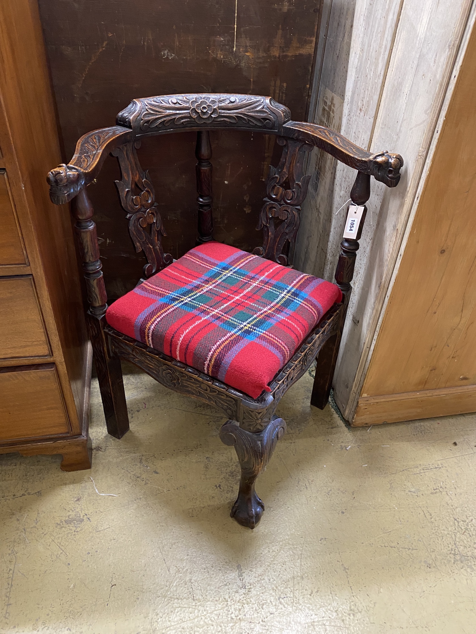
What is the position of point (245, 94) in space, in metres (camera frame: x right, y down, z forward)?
(0.02, -0.65, 1.39)

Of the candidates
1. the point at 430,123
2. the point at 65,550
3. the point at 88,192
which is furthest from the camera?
the point at 88,192

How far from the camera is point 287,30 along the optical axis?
1308mm

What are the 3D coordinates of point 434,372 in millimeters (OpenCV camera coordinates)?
(624, 175, 1509)

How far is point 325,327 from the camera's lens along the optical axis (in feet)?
4.25

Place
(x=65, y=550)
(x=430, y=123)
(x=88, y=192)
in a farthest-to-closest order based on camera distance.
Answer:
(x=88, y=192) → (x=65, y=550) → (x=430, y=123)

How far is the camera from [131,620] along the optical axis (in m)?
1.09

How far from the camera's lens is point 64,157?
1.40 meters

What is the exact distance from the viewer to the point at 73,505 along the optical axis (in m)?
1.32

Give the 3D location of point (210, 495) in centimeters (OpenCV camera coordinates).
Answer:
(-8, 51, 136)

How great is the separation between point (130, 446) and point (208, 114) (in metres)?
1.00

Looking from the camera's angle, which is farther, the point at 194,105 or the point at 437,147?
the point at 194,105

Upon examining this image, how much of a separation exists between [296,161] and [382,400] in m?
0.79

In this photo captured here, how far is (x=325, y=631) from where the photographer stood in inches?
42.9

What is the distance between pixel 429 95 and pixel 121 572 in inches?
52.2

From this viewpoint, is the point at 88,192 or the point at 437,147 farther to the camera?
the point at 88,192

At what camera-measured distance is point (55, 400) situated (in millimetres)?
1245

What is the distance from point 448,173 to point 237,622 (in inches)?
45.1

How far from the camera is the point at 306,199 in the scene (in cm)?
176

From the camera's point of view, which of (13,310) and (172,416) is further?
(172,416)

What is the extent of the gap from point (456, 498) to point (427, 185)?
2.96ft

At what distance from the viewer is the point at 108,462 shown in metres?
1.43

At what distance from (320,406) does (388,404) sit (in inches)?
8.9
